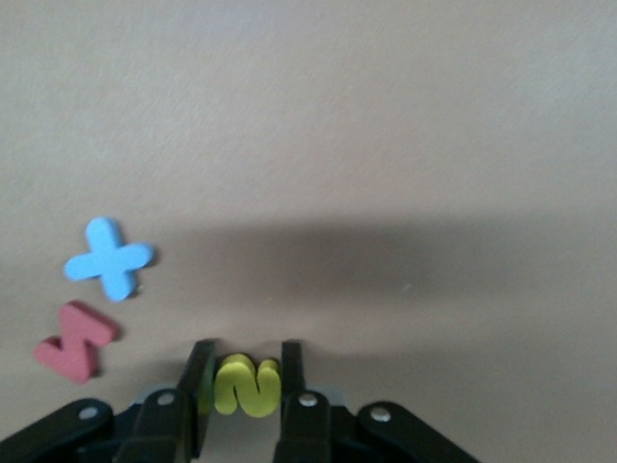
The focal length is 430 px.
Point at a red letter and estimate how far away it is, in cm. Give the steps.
Location: (75, 340)
Endpoints: (58, 372), (95, 310)
Span in pixels = √((95 - 58)² + (372 - 310)²) = 72 px
Real span ≈ 2.6 cm
Distance from the camera = focal length · real span / span in pixels = 430 · 2.6 / 72 = 15.5 cm
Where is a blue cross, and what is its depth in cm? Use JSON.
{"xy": [110, 258], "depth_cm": 15.2}
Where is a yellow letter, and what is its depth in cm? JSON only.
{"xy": [245, 386], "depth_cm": 15.0}
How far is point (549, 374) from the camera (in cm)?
16.3
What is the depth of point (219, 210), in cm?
15.8
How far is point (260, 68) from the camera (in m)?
0.15
